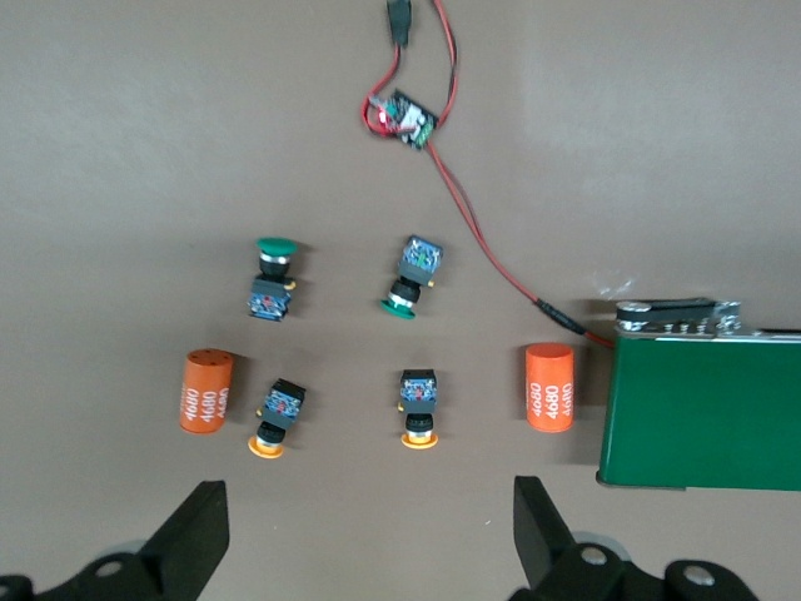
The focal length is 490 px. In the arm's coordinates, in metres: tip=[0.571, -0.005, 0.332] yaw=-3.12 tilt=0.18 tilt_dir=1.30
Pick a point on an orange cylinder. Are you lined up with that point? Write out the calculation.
Orange cylinder: pixel (209, 366)
Going straight down, the gripper lands at: (411, 284)
Offset right in the image ≈ -0.205 m
Offset up in the image ≈ -0.081 m
Image right, in the arm's axes = (cos(yaw), sin(yaw)) = (cos(-3.12), sin(-3.12)) = (-1.000, -0.022)
Image up, in the arm's axes = (-sin(yaw), cos(yaw)) = (0.022, -1.000)
Move = offset right × image right + offset up × image up = -0.205 × (-1.000, -0.022) + (-0.081) × (0.022, -1.000) = (0.203, 0.086) m
Target = tip + move = (0.571, -0.005) + (0.203, 0.086) = (0.774, 0.081) m
Distance to move = √(0.203² + 0.086²) = 0.220 m
Lined up (within 0.02 m)? 0.220 ≥ 0.02, so no
